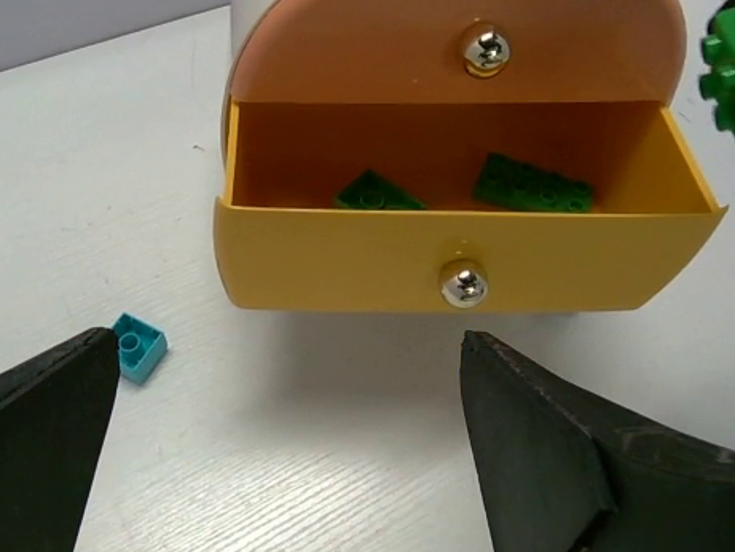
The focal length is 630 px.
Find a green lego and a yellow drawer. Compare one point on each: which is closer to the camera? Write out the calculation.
Green lego: at (509, 184), depth ≈ 35.8 cm
Yellow drawer: at (294, 252), depth ≈ 28.2 cm
Compare the depths: 28.2 < 35.8
Answer: yellow drawer
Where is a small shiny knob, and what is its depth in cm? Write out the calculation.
Position in the image: (464, 284)
Edges: (453, 264), (474, 307)
Apparent size = √((474 − 453)² + (307 − 264)²) = 48 px
Physical size ≈ 2.2 cm
Depth = focal length × physical size ÷ apparent size = 630 × 2.2 ÷ 48 = 28.9 cm
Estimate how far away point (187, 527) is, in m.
0.354
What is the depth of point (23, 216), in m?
0.472
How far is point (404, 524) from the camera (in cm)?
35.8
